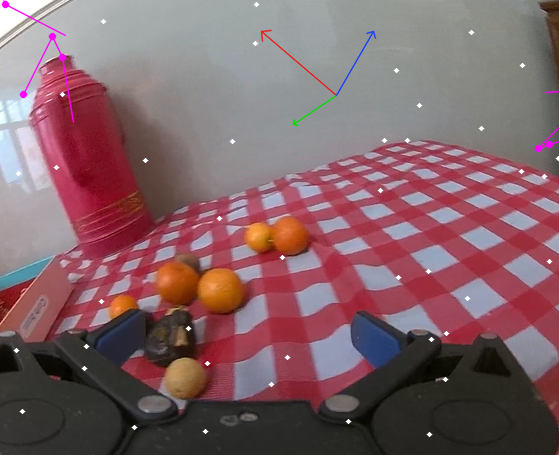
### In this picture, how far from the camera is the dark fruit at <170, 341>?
19.9cm

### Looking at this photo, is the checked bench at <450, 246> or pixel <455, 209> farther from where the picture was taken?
pixel <455, 209>

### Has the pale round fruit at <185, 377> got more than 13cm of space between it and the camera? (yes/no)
yes

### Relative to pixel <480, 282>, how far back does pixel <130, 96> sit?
33.0cm

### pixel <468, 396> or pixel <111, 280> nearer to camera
pixel <468, 396>

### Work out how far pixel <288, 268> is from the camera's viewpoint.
29.5cm

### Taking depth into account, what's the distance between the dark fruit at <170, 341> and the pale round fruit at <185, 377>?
3.8cm

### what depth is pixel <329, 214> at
38.5cm

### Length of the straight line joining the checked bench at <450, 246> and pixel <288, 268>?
15.0cm

